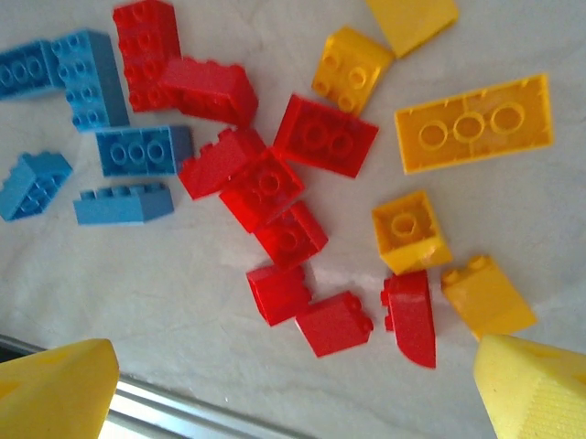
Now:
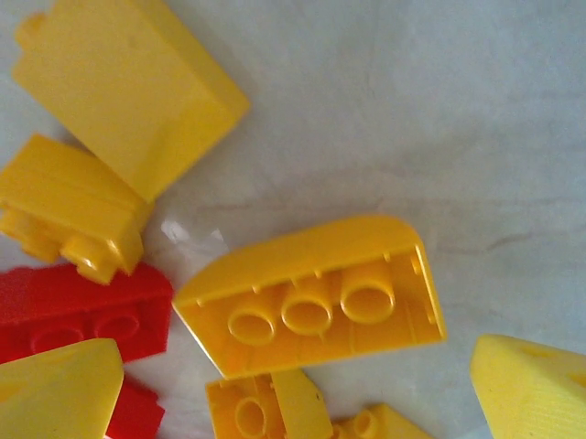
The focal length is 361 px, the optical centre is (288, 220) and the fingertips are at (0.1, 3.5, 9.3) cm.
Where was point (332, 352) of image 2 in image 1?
[478, 155]
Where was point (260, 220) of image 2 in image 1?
[442, 89]
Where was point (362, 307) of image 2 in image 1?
[502, 122]
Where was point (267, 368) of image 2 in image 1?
[434, 166]
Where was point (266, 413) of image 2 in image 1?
[417, 218]
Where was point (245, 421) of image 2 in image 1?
[400, 224]
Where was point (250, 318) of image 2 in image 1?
[434, 129]
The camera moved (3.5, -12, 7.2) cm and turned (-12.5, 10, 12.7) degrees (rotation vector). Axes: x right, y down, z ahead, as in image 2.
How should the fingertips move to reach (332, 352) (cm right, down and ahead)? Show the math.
Same point in image 1: (478, 155)
Lens distortion: small
Without the rotation = (478, 155) rotated by (12.5, -10, -12.7) degrees = (388, 43)
Shift in y = 43 − 352 = -309 px
Pixels from centre = 43 − 220 = -177 px
Depth = (focal length × move down − pixels from centre × move ahead) / shift = (361 × (-12) − (-177) × 7.2) / (-309) = (-4332 − (-1274.4)) / (-309) = -3057.6 / (-309) = 9.9 cm
Right of the camera = (x − centre x) × depth / focal length = (332 − 288) × 9.9 / 361 = 1.2 cm
Down from the camera = (y − centre y) × depth / focal length = (352 − 220) × 9.9 / 361 = 3.6 cm
Offset = (right, down, depth) − fingertips = (1.2, 3.6, 9.9) − (0.1, 3.5, 9.3) = (1.1, 0.1, 0.6) cm
Would the fingertips close on that exact spot? maybe
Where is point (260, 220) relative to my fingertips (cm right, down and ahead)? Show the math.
Same point in image 1: (442, 89)
Lens distortion: small
Without the rotation = (442, 89) rotated by (12.5, -10, -12.7) degrees = (343, -26)
Shift in y = -26 − 220 = -246 px
Pixels from centre = -26 − 220 = -246 px
Depth = (focal length × move down − pixels from centre × move ahead) / shift = (361 × (-12) − (-246) × 7.2) / (-246) = (-4332 − (-1771.2)) / (-246) = -2560.8 / (-246) = 10.4 cm
Right of the camera = (x − centre x) × depth / focal length = (260 − 288) × 10.4 / 361 = -0.8 cm
Down from the camera = (y − centre y) × depth / focal length = (220 − 220) × 10.4 / 361 = 0.0 cm
Offset = (right, down, depth) − fingertips = (-0.8, 0.0, 10.4) − (0.1, 3.5, 9.3) = (-0.9, -3.5, 1.1) cm
Would the fingertips close on that exact spot? no
